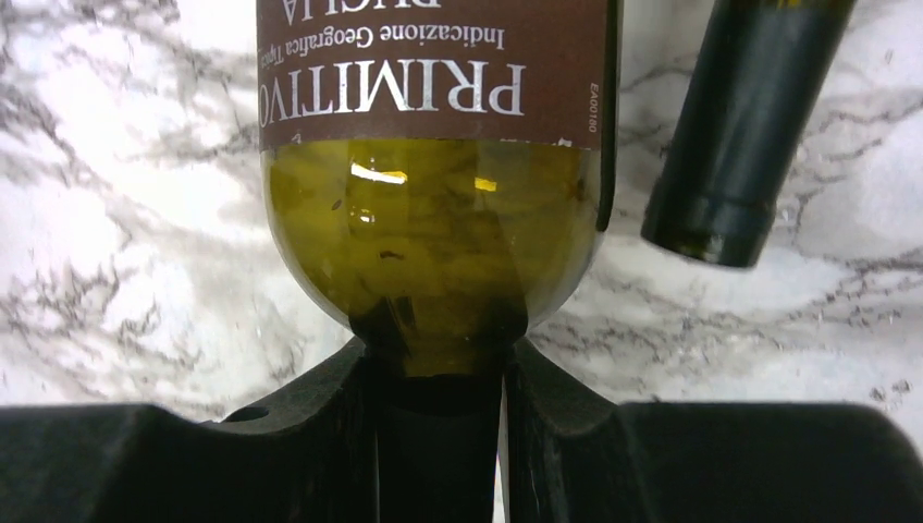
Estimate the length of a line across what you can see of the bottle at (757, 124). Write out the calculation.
Real size ≈ 2.7 cm
Edge pixels: (686, 98), (799, 139)
Size in the image = √((799 - 686)² + (139 - 98)²) = 120 px
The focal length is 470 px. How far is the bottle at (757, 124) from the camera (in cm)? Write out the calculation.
Distance = focal length × real size / size in the image = 470 × 2.7 / 120 = 10.6 cm
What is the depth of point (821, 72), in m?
0.103
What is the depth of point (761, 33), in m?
0.101
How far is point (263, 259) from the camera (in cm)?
20.8
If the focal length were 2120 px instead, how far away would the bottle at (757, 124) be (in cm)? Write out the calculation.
Distance = focal length × real size / size in the image = 2120 × 2.7 / 120 = 47.7 cm
